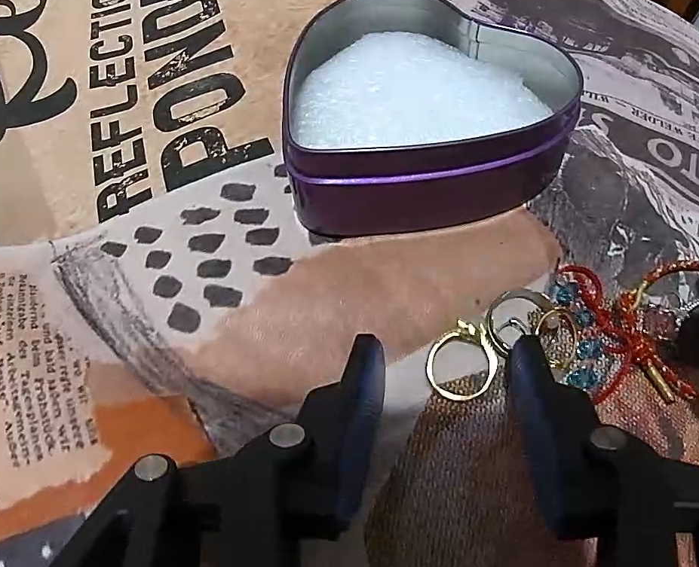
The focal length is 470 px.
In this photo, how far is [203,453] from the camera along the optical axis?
98 millimetres

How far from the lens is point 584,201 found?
14.2 centimetres

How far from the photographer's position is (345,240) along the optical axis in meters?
0.142

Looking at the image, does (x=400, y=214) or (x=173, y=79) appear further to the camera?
(x=173, y=79)

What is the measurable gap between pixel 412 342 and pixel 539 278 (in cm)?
4.4

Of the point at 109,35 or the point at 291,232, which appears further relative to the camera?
the point at 109,35

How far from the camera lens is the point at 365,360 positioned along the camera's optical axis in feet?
0.358

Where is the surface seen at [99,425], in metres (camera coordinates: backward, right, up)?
(-0.096, -0.061, -0.034)

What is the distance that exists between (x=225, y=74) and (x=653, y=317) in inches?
7.52

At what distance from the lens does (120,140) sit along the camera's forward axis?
16.6 centimetres

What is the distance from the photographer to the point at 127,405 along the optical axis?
0.103 m

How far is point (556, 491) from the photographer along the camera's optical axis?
6.6 cm

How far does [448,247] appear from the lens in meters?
0.139

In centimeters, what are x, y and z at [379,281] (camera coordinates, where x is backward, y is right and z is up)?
(-13.5, 0.9, 0.0)

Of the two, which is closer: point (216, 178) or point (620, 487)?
point (620, 487)

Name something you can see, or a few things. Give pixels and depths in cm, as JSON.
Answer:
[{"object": "purple heart-shaped tin", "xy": [434, 193], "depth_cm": 12.6}, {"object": "printed blanket", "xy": [72, 201], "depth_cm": 15.0}]

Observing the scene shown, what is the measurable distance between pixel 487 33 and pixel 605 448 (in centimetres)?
14.7

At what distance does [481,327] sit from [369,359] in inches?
1.50
